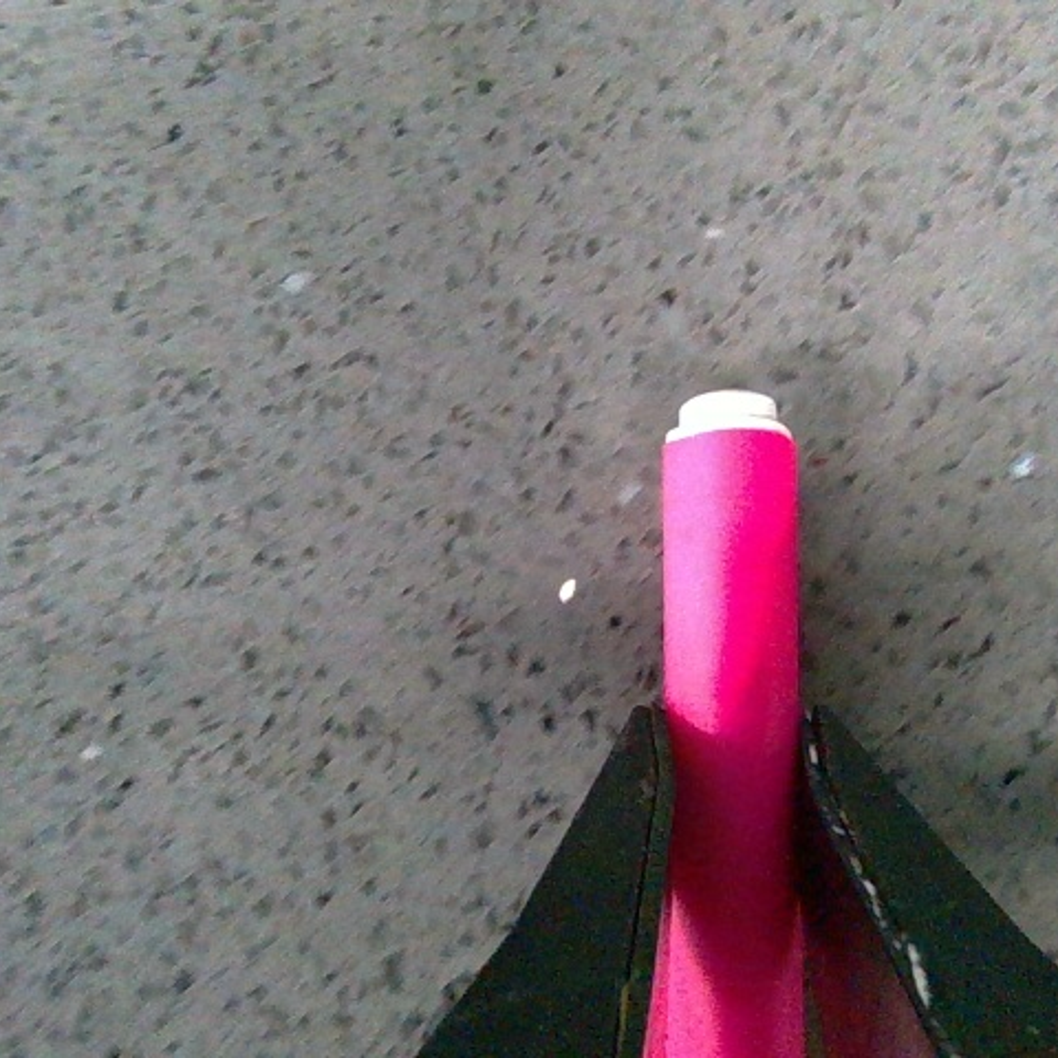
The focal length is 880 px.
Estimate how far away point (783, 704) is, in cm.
9.0
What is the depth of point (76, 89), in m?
0.132
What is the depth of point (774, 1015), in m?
0.086
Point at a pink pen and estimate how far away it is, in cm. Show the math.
Location: (728, 986)
Endpoints: (668, 724), (796, 724)
Span in pixels = 796 - 668 = 128 px
Physical span ≈ 1.3 cm
Distance from the camera = focal length * physical span / span in pixels = 880 * 1.3 / 128 = 8.9 cm
